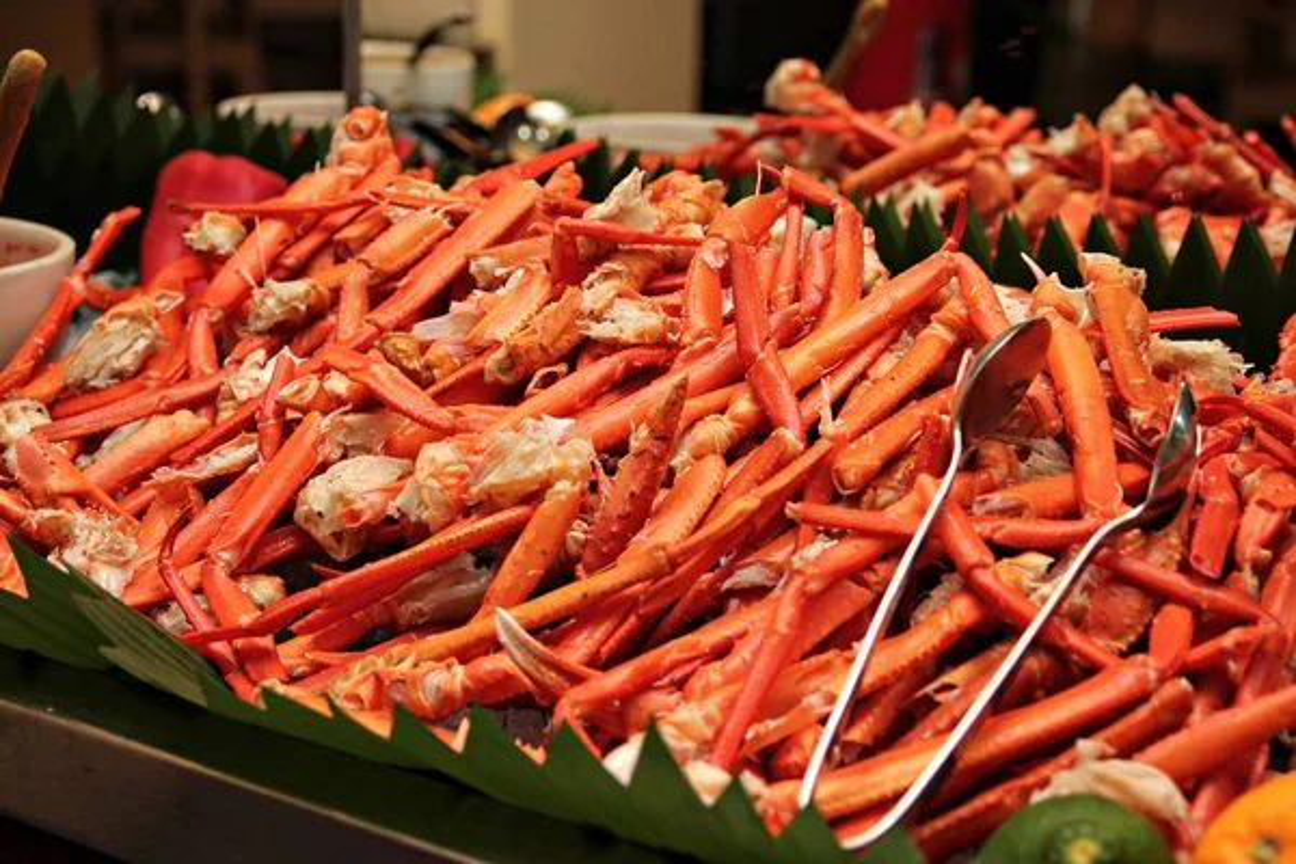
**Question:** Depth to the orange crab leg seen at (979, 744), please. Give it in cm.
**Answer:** Roughly 93.3 cm.

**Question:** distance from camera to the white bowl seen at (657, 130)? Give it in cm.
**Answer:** Roughly 219.4 cm.

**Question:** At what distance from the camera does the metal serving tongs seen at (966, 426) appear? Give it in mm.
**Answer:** Roughly 1030 mm.

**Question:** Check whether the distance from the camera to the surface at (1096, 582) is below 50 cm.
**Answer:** No.

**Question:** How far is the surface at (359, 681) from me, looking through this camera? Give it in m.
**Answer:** Roughly 1.010 m.

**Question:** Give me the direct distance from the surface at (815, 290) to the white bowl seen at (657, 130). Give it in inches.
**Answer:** Roughly 41.6 in.

